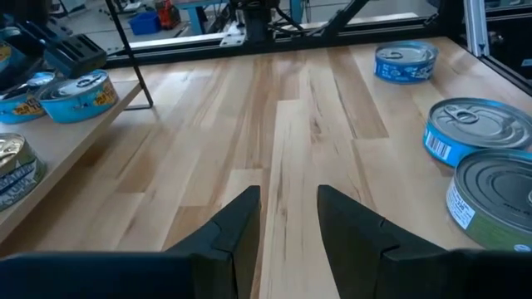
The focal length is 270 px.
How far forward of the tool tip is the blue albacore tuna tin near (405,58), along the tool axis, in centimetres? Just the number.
31.3

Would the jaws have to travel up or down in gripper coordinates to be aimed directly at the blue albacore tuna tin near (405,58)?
up

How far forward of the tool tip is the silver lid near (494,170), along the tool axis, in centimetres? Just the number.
9.5

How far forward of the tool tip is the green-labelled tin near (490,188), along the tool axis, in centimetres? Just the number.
8.0

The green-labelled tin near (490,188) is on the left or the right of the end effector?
right

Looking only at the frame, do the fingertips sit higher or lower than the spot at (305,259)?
higher

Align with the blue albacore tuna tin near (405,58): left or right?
right

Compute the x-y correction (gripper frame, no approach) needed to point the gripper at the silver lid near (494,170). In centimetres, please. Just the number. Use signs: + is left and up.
(-16.7, -2.9)

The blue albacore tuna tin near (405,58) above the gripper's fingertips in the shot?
yes

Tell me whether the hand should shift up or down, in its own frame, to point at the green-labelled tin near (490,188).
down

